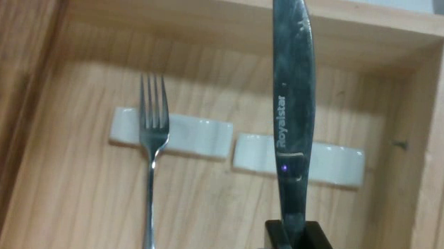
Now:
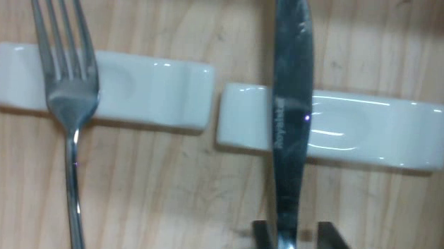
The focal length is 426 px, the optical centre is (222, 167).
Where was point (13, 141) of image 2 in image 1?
[115, 162]
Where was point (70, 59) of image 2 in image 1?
[154, 117]
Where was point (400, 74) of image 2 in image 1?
[339, 133]
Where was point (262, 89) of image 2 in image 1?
[260, 137]
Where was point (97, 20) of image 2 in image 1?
[170, 97]
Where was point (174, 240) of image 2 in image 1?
[204, 224]
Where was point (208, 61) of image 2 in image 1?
[230, 121]
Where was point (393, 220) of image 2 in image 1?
[335, 217]
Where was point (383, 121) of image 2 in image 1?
[328, 158]
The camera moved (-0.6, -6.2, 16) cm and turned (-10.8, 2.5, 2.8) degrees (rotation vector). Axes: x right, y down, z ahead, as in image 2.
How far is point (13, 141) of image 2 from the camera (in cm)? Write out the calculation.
Match in image 1: (115, 162)
Lens distortion: small
Corrected for the turn = (115, 162) rotated by (10.8, -2.5, -2.8) degrees = (91, 86)
Shift in x = 91 - 13 = 78 px
Pixels from centre = 91 - 222 = -131 px
Depth = (focal length · move right - pixels from centre · move ahead) / shift = (426 · (-0.6) - (-131) · 16) / 78 = (-255.6 - (-2096)) / 78 = 1840.4 / 78 = 23.6 cm
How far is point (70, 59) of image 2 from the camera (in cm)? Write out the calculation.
Match in image 1: (154, 117)
Lens distortion: small
Corrected for the turn = (154, 117) rotated by (10.8, -2.5, -2.8) degrees = (127, 36)
Shift in x = 127 - 70 = 57 px
Pixels from centre = 127 - 222 = -95 px
Depth = (focal length · move right - pixels from centre · move ahead) / shift = (426 · (-0.6) - (-95) · 16) / 57 = (-255.6 - (-1520)) / 57 = 1264.4 / 57 = 22.2 cm
